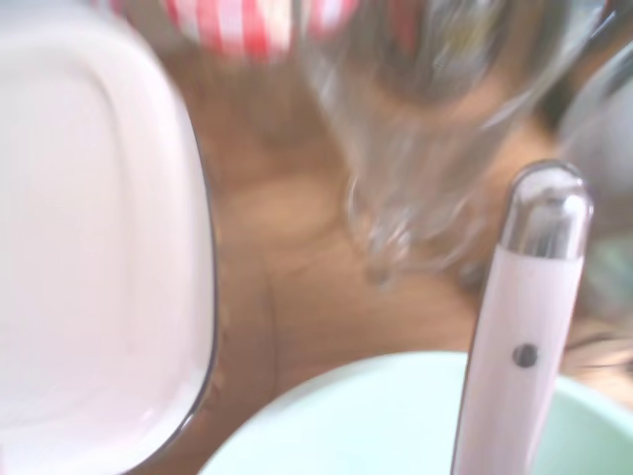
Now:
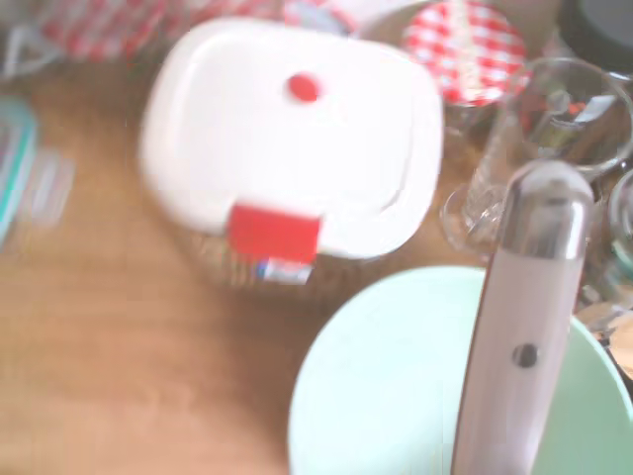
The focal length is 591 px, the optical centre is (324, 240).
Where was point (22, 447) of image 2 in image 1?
out of view
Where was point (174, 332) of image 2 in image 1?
out of view
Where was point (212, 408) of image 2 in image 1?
out of view
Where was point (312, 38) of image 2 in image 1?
out of view
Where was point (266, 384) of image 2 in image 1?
out of view
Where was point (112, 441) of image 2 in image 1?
out of view
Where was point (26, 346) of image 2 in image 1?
out of view
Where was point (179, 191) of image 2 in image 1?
out of view
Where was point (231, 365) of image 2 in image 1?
out of view
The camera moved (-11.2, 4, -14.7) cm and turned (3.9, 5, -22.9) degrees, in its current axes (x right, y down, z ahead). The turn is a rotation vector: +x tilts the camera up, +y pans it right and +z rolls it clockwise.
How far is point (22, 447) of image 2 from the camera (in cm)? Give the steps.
Same point in image 1: out of view, so can't triangulate
Depth by eye ≈ 38.5 cm
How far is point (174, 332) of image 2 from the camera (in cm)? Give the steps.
Same point in image 1: out of view, so can't triangulate
Depth by eye ≈ 42.3 cm
